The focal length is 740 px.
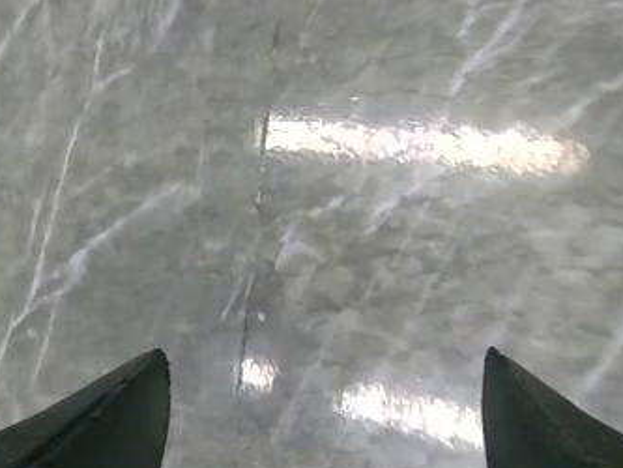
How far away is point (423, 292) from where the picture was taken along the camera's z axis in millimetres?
308

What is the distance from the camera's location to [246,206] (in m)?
0.352

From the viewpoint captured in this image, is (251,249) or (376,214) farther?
(251,249)

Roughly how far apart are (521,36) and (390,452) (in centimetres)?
18.1

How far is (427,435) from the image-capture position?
1.007 feet

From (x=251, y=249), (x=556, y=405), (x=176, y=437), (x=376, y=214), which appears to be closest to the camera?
(x=556, y=405)

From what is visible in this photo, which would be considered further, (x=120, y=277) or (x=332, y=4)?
(x=120, y=277)

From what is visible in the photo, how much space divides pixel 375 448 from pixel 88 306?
0.590 feet

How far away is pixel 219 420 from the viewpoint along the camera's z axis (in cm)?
36.0

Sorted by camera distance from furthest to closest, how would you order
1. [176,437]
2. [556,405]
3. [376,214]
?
[176,437], [376,214], [556,405]

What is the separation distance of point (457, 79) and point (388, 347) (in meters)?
0.116

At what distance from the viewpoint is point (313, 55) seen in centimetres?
33.4

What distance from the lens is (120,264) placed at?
392 mm

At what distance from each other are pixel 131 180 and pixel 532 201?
0.207 m

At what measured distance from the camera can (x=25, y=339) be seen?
429 millimetres

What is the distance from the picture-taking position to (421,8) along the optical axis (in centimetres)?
30.9

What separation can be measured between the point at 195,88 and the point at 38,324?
0.167 meters

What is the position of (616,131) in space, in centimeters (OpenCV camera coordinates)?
(11.4, -3.8, 27.1)

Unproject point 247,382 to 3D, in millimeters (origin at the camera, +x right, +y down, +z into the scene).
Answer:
(-30, 72, 352)

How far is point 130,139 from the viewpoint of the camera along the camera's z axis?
15.28 inches

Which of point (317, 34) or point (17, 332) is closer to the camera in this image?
point (317, 34)

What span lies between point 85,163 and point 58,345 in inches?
4.03

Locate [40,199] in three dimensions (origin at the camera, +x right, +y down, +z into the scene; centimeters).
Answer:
(-15.2, -1.9, 42.1)
